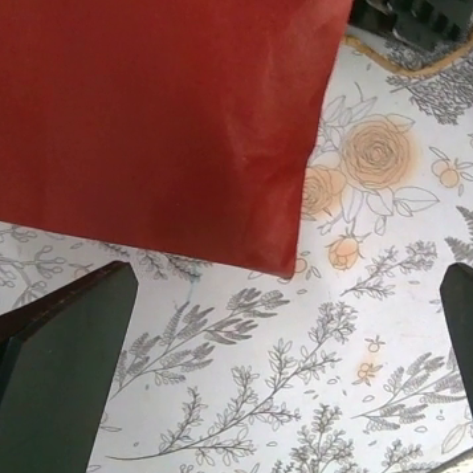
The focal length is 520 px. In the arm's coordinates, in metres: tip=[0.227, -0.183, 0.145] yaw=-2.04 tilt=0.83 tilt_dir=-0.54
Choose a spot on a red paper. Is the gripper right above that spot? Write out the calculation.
Red paper: at (104, 58)
Where the gripper would land: (285, 269)
Error right in the picture ≈ -0.050 m
Error up in the picture ≈ 0.060 m
Picture right, in the arm's axes = (cos(yaw), sin(yaw)) = (cos(-2.04), sin(-2.04)) = (-0.452, -0.892)
Picture up, in the arm's axes = (-sin(yaw), cos(yaw)) = (0.892, -0.452)
Move = error right × picture right + error up × picture up = -0.050 × (-0.452, -0.892) + 0.060 × (0.892, -0.452) = (0.076, 0.017) m
New position = tip + move = (0.227, -0.183) + (0.076, 0.017) = (0.303, -0.166) m
Distance to move = √(0.076² + 0.017²) = 0.078 m
Lined up (within 0.02 m)? 0.078 ≥ 0.02, so no
